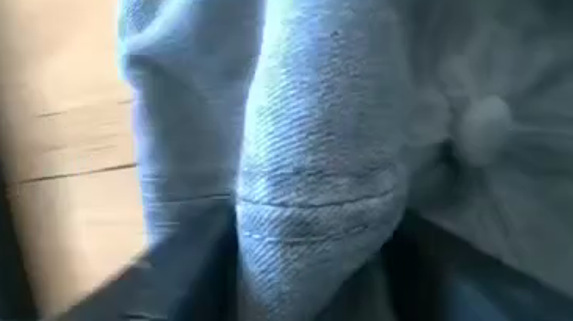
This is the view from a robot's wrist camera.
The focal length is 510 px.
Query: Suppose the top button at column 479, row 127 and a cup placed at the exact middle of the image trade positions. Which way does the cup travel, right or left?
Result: Right.
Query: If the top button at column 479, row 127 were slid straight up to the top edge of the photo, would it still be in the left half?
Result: No.
